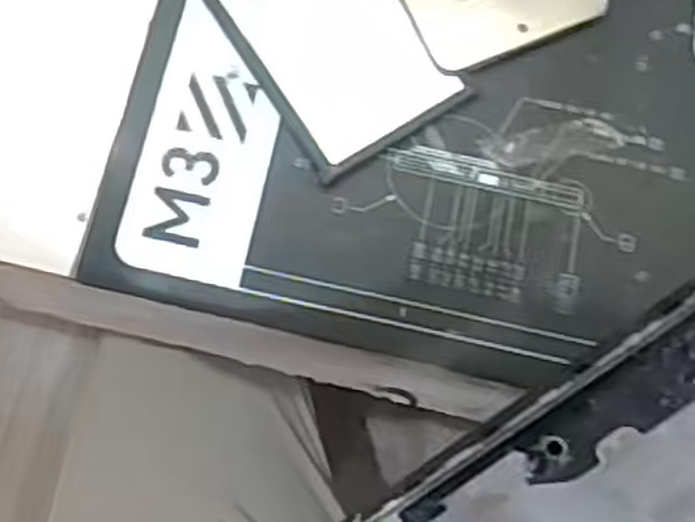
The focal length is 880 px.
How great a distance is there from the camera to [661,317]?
8.25 inches

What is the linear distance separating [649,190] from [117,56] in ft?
0.632

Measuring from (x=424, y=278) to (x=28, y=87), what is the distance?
0.155 m

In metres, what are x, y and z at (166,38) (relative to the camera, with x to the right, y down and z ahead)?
(-0.065, -0.080, 0.307)

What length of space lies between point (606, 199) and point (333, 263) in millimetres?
97

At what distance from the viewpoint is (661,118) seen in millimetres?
315

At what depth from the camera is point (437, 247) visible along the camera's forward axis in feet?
0.976

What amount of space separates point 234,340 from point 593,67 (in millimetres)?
192

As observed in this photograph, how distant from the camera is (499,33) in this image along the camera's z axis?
0.312 m

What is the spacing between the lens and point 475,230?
30.0 centimetres

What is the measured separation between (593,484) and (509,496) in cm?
2.1

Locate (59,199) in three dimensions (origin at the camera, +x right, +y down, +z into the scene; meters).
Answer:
(-0.098, -0.021, 0.294)

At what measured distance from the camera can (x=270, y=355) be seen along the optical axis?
0.395 metres

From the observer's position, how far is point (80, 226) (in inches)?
11.48

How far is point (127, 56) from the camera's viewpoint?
0.308 m

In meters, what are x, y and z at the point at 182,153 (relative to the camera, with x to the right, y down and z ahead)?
(-0.057, -0.037, 0.296)

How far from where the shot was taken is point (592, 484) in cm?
22.5
